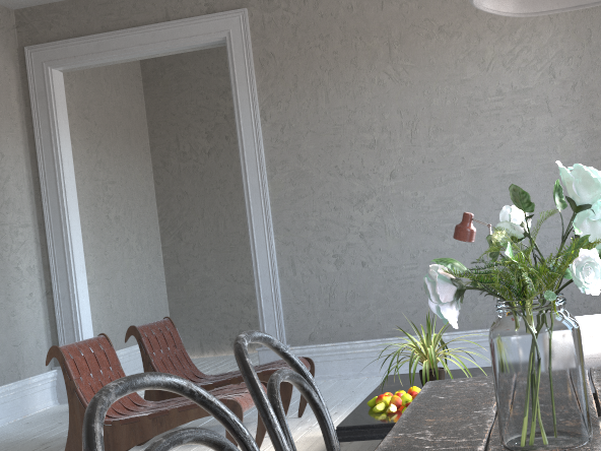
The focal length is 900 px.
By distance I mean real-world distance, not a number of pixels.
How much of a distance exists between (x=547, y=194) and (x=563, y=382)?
5.53 meters

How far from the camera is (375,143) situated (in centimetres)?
689

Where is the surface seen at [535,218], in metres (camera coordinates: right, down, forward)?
(1.74, -0.05, 6.57)

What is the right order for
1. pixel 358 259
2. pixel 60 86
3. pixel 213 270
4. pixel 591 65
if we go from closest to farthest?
1. pixel 591 65
2. pixel 358 259
3. pixel 60 86
4. pixel 213 270

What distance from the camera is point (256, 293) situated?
23.4ft

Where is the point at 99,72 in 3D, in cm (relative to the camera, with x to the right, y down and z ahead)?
(-197, -151, 906)

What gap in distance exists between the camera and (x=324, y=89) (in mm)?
6993

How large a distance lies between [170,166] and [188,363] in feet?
14.6

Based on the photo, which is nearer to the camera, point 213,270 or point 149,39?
point 149,39

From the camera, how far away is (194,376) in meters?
5.68

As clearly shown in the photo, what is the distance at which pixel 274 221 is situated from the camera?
280 inches

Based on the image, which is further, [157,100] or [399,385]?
[157,100]

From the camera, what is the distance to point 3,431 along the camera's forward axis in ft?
21.5

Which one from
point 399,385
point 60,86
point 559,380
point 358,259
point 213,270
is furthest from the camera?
point 213,270

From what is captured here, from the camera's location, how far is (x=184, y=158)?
387 inches

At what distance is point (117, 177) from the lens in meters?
9.14

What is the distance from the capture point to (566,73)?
21.3 ft

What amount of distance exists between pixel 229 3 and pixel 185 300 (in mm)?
3752

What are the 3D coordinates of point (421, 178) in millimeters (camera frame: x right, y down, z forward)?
(922, -359, 6795)

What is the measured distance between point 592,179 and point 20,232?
22.0 feet

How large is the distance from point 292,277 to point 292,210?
20.7 inches

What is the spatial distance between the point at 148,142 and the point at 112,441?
5842 millimetres

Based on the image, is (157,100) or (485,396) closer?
(485,396)
